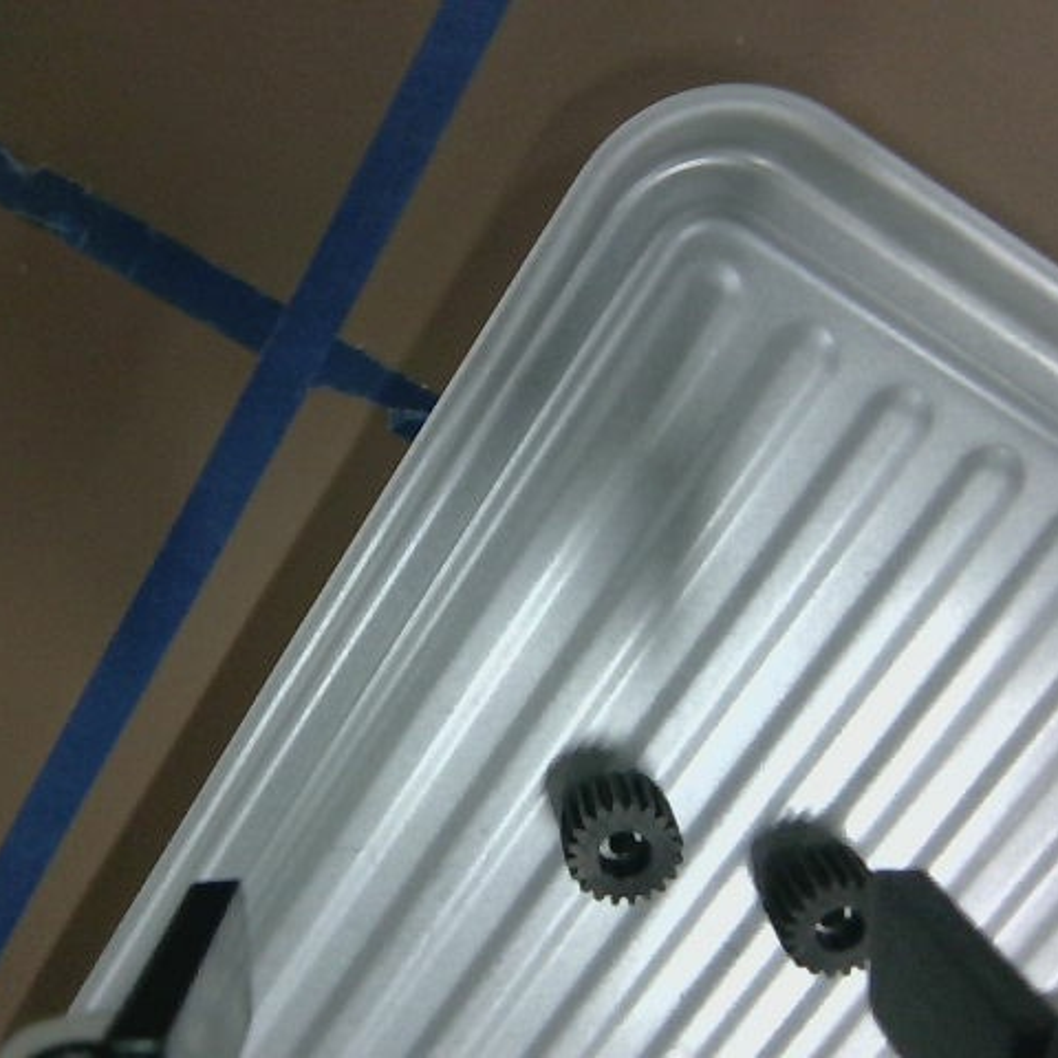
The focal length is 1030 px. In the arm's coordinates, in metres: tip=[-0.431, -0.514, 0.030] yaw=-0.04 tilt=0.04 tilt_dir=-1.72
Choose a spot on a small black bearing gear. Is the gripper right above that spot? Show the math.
Small black bearing gear: at (620, 838)
Spot straight below the gripper: (539, 804)
Offset right in the image ≈ 0.015 m
Offset up in the image ≈ -0.003 m
Image right, in the arm's axes = (cos(yaw), sin(yaw)) = (cos(-0.04), sin(-0.04)) = (0.999, -0.040)
Image up, in the arm's axes = (-sin(yaw), cos(yaw)) = (0.040, 0.999)
Move = offset right × image right + offset up × image up = 0.015 × (0.999, -0.040) + (-0.003) × (0.040, 0.999) = (0.015, -0.004) m
Target = tip + move = (-0.431, -0.514) + (0.015, -0.004) = (-0.416, -0.518) m
Length of the move = √(0.015² + (-0.004)²) = 0.016 m
Lined up (within 0.02 m)? 0.016 < 0.02, so yes
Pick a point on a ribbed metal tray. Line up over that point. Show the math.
Ribbed metal tray: at (783, 505)
Spot straight below the gripper: (539, 804)
Offset right in the image ≈ 0.044 m
Offset up in the image ≈ 0.057 m
Image right, in the arm's axes = (cos(yaw), sin(yaw)) = (cos(-0.04), sin(-0.04)) = (0.999, -0.040)
Image up, in the arm's axes = (-sin(yaw), cos(yaw)) = (0.040, 0.999)
Move = offset right × image right + offset up × image up = 0.044 × (0.999, -0.040) + 0.057 × (0.040, 0.999) = (0.046, 0.055) m
Target = tip + move = (-0.431, -0.514) + (0.046, 0.055) = (-0.385, -0.459) m
Length of the move = √(0.046² + 0.055²) = 0.072 m
Lined up before the move (within 0.02 m)? 0.072 ≥ 0.02, so no
